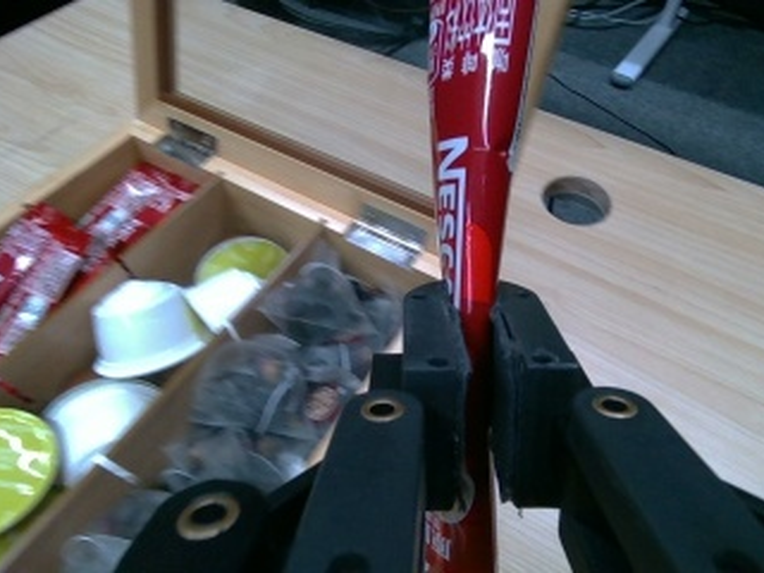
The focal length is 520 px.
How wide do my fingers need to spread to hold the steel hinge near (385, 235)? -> 1.9 cm
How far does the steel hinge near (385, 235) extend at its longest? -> 3.5 cm
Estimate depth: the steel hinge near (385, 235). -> 25.5 cm
